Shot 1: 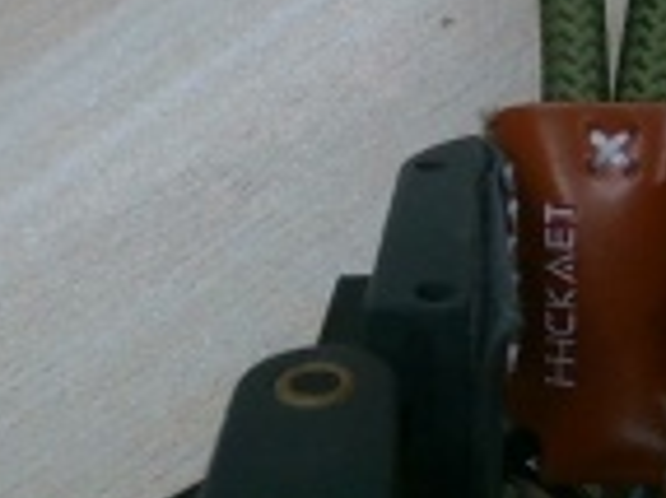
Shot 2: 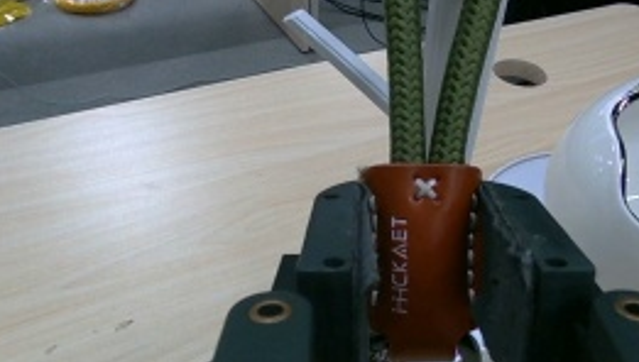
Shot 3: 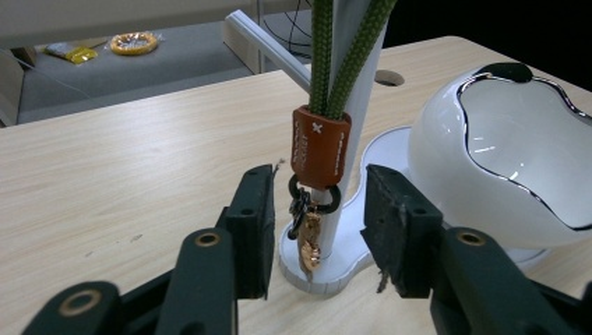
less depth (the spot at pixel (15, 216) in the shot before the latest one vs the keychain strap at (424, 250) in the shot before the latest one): The keychain strap at (424, 250) in the shot before the latest one
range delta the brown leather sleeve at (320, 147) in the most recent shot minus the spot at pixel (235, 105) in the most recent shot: -244 mm
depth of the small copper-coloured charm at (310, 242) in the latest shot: 169 mm
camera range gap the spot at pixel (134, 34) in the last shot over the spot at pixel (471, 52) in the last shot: 1216 mm
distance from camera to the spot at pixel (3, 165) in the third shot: 276 mm
